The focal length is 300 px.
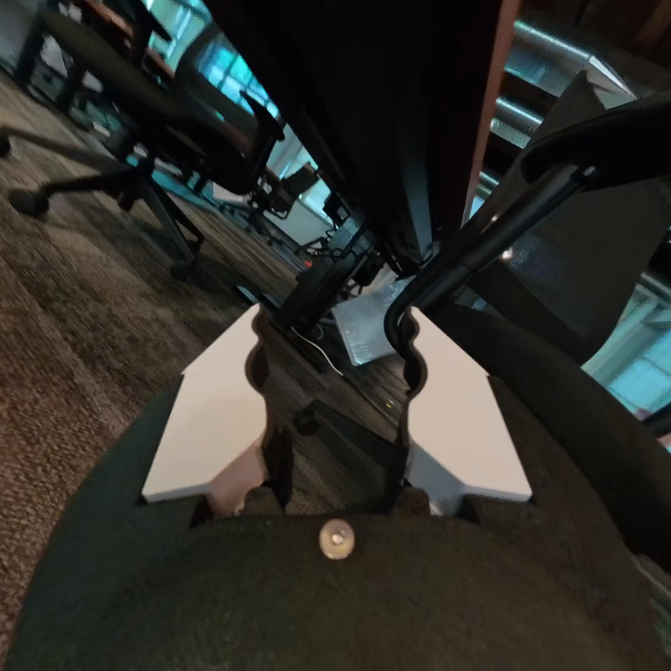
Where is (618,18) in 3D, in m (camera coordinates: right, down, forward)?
(2.448, -2.736, 2.533)

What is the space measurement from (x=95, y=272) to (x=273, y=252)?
2.555m

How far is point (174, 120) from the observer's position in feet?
2.618

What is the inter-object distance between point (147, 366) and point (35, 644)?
0.666 m

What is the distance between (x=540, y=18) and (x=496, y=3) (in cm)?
373.3

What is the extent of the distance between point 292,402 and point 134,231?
929 millimetres

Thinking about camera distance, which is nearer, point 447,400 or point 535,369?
point 447,400

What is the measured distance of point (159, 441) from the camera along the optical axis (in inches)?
2.80

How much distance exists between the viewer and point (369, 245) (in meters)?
1.330

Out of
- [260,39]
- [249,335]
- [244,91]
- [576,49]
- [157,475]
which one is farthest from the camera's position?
[576,49]

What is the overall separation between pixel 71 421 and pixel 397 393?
1553 millimetres

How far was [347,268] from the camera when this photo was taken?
1354 mm

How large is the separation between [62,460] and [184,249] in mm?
836

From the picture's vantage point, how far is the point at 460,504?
0.063 m

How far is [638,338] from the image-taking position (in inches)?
171.18

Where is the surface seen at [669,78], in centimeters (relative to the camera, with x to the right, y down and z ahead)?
(262.3, -201.4, 228.7)

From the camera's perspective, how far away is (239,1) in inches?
18.57

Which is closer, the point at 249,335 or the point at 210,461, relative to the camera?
the point at 210,461

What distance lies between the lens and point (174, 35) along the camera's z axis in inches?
198.29

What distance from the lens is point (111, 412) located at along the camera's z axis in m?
0.478

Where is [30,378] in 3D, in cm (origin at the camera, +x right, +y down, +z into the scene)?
(-44.6, 6.3, 44.0)

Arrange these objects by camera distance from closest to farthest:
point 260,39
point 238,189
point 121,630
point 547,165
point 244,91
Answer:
point 121,630
point 547,165
point 260,39
point 244,91
point 238,189

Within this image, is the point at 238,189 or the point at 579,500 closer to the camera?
the point at 579,500
